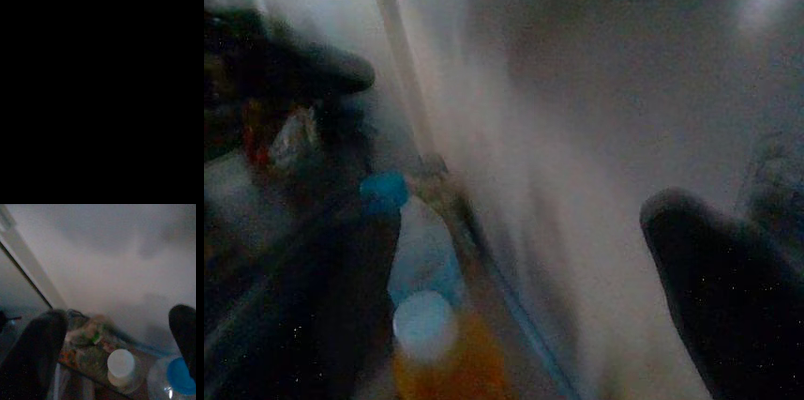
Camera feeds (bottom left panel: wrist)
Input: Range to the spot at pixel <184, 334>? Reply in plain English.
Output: The spot at pixel <184, 334> lies at roughly 8 cm from the camera.
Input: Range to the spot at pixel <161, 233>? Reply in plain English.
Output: The spot at pixel <161, 233> lies at roughly 14 cm from the camera.
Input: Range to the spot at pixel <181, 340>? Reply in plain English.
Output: The spot at pixel <181, 340> lies at roughly 8 cm from the camera.
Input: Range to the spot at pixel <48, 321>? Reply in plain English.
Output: The spot at pixel <48, 321> lies at roughly 8 cm from the camera.
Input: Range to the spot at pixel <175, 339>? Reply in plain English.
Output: The spot at pixel <175, 339> lies at roughly 9 cm from the camera.
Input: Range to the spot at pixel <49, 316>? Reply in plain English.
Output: The spot at pixel <49, 316> lies at roughly 9 cm from the camera.
